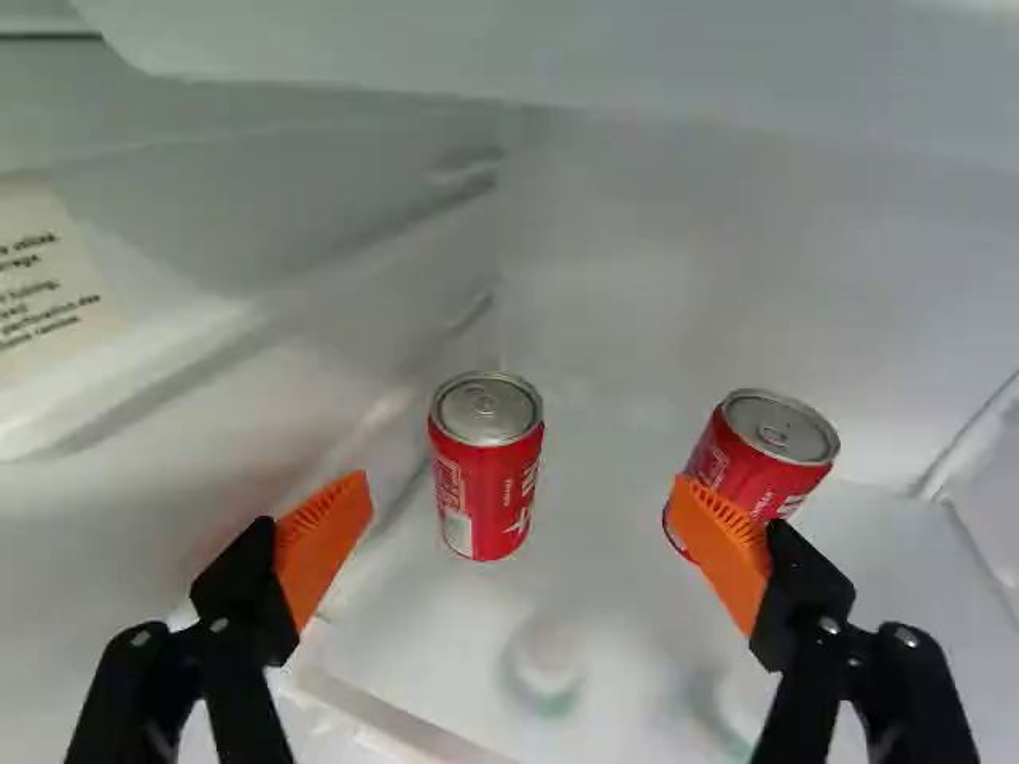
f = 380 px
Can I get the width of the soda can at [486, 479]? Give it in centimeters.
Answer:
5
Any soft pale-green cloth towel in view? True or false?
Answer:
False
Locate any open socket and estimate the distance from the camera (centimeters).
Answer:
Open socket not visible
